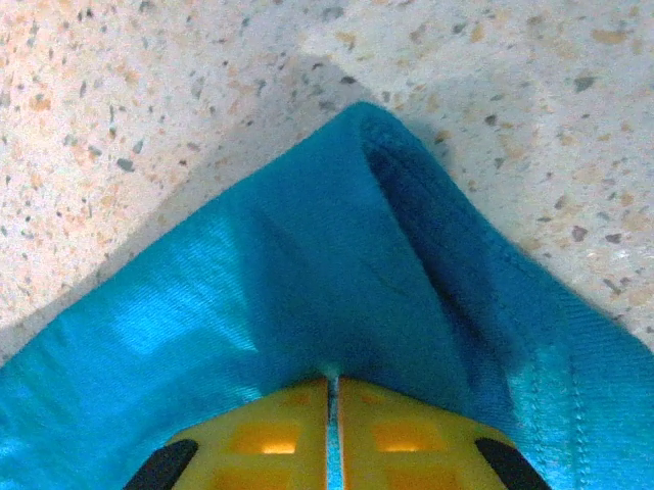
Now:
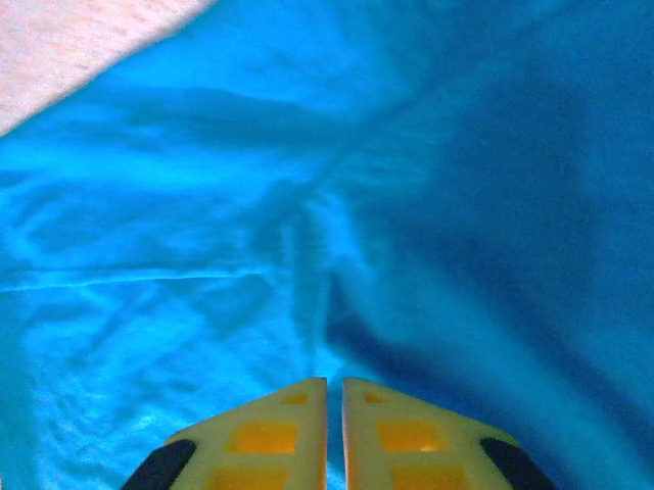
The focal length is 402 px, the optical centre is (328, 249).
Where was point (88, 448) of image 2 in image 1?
out of view
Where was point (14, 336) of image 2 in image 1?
out of view
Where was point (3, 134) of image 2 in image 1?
out of view
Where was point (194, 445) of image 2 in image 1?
on the gripper
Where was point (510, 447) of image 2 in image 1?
on the gripper
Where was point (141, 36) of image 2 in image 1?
out of view
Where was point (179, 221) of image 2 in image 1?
out of view
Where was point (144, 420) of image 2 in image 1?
out of view
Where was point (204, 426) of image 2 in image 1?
on the gripper
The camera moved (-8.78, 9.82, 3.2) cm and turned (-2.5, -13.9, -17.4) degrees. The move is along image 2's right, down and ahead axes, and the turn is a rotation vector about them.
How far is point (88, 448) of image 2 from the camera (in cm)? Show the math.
Same point in image 1: out of view, so can't triangulate
Depth by eye ~ 27.7 cm
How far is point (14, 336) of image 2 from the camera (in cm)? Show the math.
Same point in image 1: out of view, so can't triangulate
Depth by eye ~ 32.0 cm
